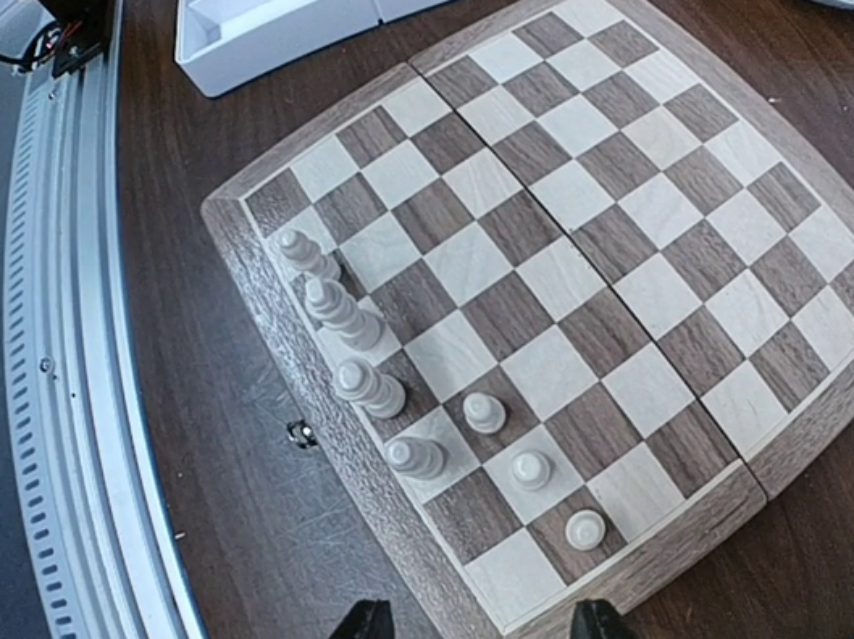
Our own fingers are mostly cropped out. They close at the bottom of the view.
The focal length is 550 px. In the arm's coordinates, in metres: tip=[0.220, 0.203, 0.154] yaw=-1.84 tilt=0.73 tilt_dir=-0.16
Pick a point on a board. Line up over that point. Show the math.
Board: at (596, 275)
Spot straight below the gripper: (514, 565)
Error right in the picture ≈ 0.040 m
Error up in the picture ≈ 0.120 m
Picture right, in the arm's axes = (cos(yaw), sin(yaw)) = (cos(-1.84), sin(-1.84)) = (-0.266, -0.964)
Picture up, in the arm's axes = (-sin(yaw), cos(yaw)) = (0.964, -0.266)
Move = error right · picture right + error up · picture up = 0.040 · (-0.266, -0.964) + 0.120 · (0.964, -0.266) = (0.105, -0.070) m
Target = tip + move = (0.220, 0.203) + (0.105, -0.070) = (0.325, 0.133) m
Distance to move = √(0.105² + (-0.070)²) = 0.126 m
Lined up already (within 0.02 m)? 0.126 ≥ 0.02, so no
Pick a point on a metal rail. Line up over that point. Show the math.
Metal rail: at (78, 436)
Spot straight below the gripper: (514, 565)
Error right in the picture ≈ -0.264 m
Error up in the picture ≈ 0.055 m
Picture right, in the arm's axes = (cos(yaw), sin(yaw)) = (cos(-1.84), sin(-1.84)) = (-0.266, -0.964)
Picture up, in the arm's axes = (-sin(yaw), cos(yaw)) = (0.964, -0.266)
Move = error right · picture right + error up · picture up = -0.264 · (-0.266, -0.964) + 0.055 · (0.964, -0.266) = (0.123, 0.240) m
Target = tip + move = (0.220, 0.203) + (0.123, 0.240) = (0.343, 0.443) m
Distance to move = √(0.123² + 0.240²) = 0.270 m
Lined up already (within 0.02 m)? 0.270 ≥ 0.02, so no
